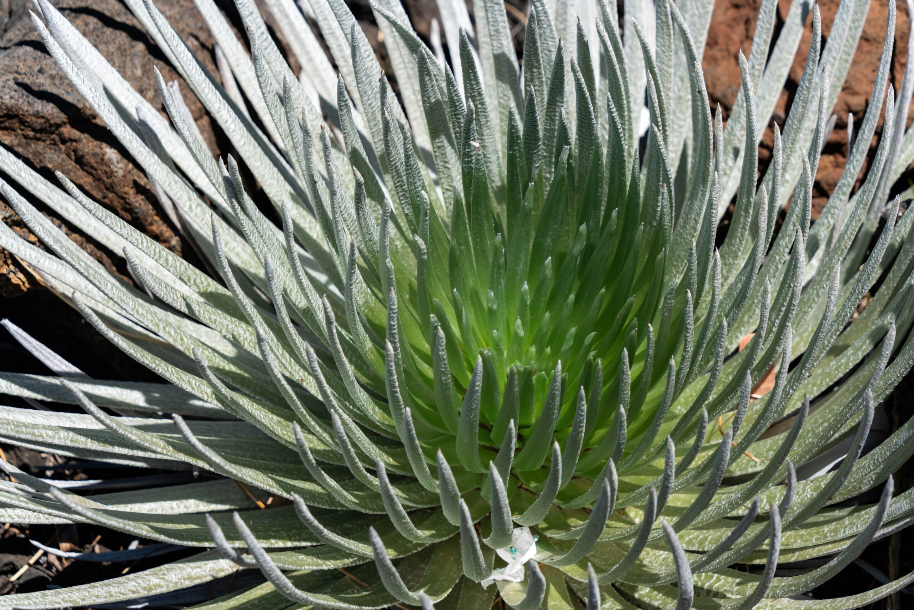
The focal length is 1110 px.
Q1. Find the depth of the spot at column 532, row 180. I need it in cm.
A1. ~64.4 cm

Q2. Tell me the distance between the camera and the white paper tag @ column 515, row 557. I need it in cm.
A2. ~53.6 cm

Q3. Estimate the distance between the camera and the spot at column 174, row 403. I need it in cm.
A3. ~63.4 cm

